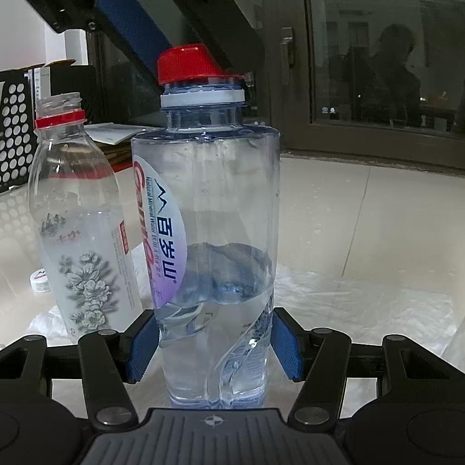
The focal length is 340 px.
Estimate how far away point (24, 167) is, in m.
0.781
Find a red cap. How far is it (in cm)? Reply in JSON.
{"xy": [187, 62], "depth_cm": 9.7}
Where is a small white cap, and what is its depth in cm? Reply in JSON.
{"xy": [39, 288], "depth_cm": 30.1}
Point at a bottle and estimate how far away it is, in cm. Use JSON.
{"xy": [204, 174], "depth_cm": 10.3}
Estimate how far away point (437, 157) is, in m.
0.656
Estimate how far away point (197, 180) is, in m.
0.104
